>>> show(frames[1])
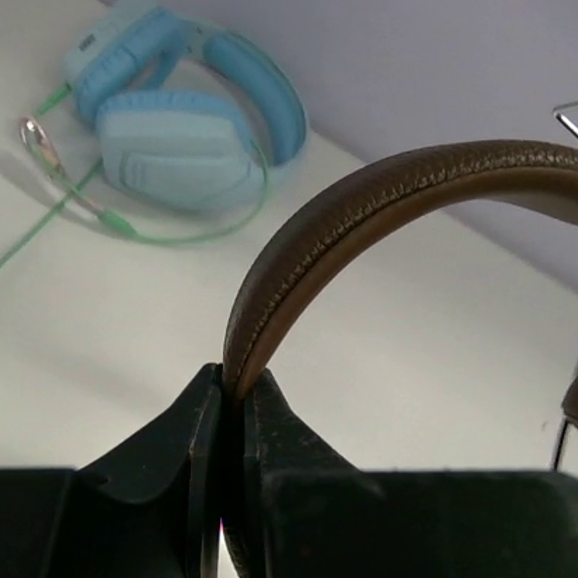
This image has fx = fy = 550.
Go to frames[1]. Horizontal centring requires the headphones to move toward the right.
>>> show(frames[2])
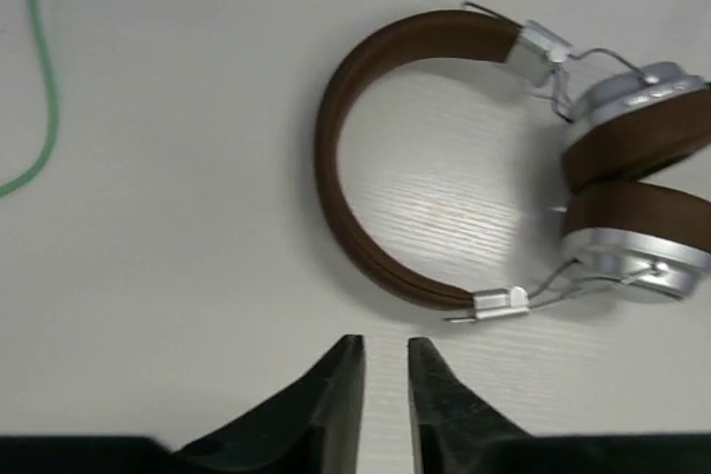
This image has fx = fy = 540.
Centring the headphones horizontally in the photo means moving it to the left.
